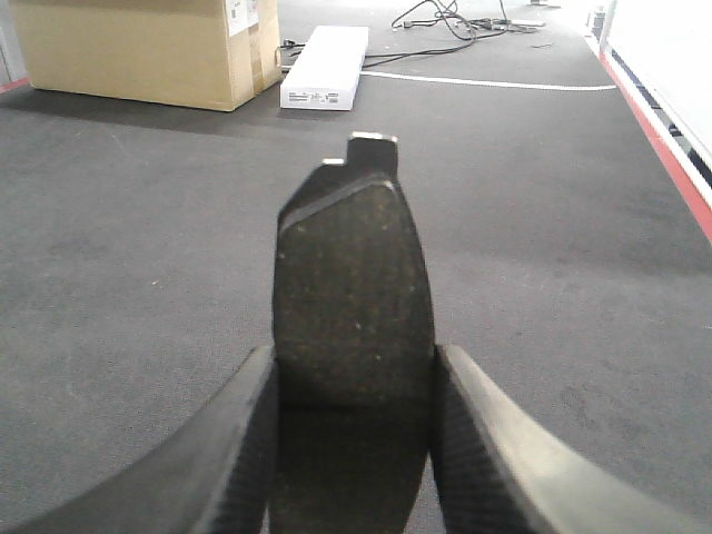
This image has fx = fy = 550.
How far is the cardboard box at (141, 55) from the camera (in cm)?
108.9
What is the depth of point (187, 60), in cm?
101.9
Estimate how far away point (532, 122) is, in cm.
103.3
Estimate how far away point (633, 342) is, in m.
0.517
